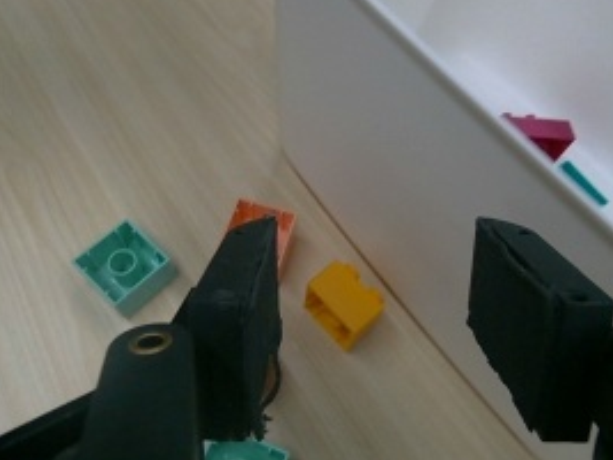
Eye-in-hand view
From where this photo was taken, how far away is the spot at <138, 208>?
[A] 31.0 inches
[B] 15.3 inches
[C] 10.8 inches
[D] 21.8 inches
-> C
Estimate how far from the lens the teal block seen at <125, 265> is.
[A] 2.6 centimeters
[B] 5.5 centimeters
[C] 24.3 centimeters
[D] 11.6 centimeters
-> C
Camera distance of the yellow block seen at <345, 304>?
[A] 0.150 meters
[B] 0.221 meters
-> B
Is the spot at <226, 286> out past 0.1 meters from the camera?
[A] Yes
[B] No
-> B
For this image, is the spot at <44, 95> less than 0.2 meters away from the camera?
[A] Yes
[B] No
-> B
